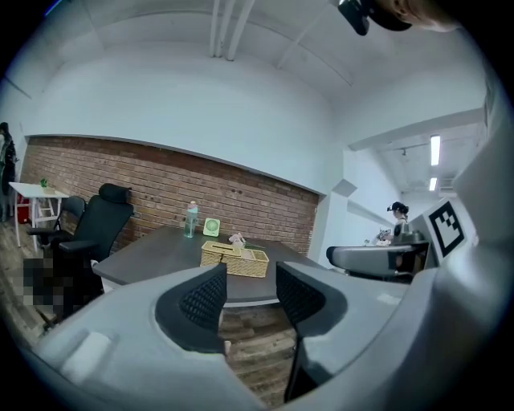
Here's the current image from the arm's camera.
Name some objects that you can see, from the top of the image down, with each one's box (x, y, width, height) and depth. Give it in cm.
teal water bottle: [184, 201, 14, 37]; 84.6 cm
green square clock: [203, 218, 17, 19]; 105.9 cm
white plush toy: [229, 233, 17, 15]; 90.0 cm
yellow woven basket: [201, 242, 68, 36]; 52.2 cm

